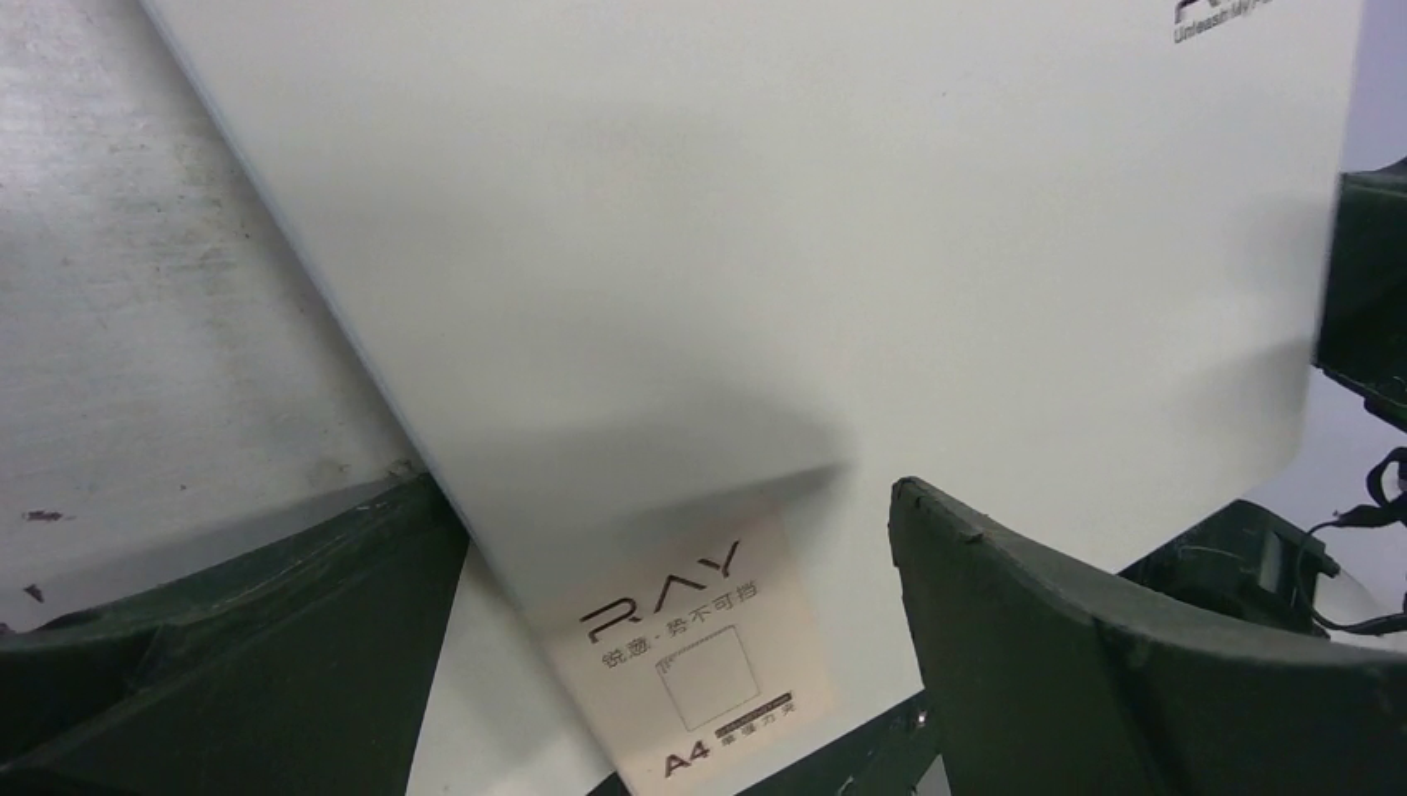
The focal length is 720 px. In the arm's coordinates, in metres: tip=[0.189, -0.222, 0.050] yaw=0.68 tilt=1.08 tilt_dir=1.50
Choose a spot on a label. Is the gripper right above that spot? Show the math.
Label: pixel (681, 642)
Going straight down, the gripper lands at: (653, 482)
Error right in the picture ≈ 0.015 m
Error up in the picture ≈ -0.045 m
Picture right, in the arm's axes = (cos(yaw), sin(yaw)) = (cos(0.68), sin(0.68)) = (0.778, 0.629)
Picture up, in the arm's axes = (-sin(yaw), cos(yaw)) = (-0.629, 0.778)
Move = error right · picture right + error up · picture up = 0.015 · (0.778, 0.629) + (-0.045) · (-0.629, 0.778) = (0.040, -0.026) m
Goal = tip + move = (0.189, -0.222) + (0.040, -0.026) = (0.229, -0.248) m
Length of the move = √(0.040² + (-0.026)²) = 0.048 m
Lined up (within 0.02 m)? 0.048 ≥ 0.02, so no
